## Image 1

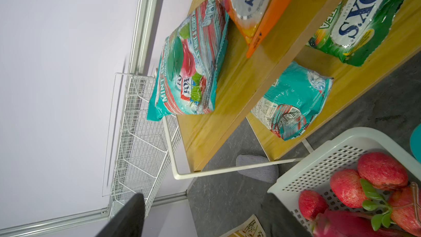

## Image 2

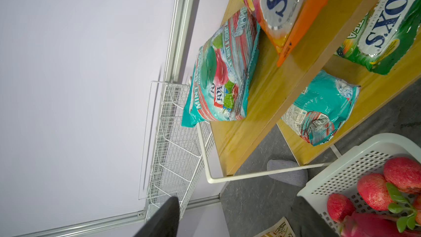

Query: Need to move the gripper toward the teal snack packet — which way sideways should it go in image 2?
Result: Right.
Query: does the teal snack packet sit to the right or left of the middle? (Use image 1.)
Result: Right.
